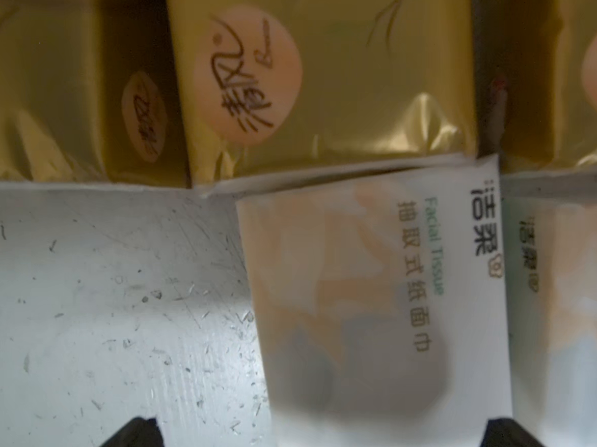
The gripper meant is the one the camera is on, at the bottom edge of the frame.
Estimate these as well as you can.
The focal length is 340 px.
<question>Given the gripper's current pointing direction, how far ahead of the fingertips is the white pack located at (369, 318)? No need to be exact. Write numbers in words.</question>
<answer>Three centimetres.</answer>
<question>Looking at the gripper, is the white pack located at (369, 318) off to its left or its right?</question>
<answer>Right.</answer>
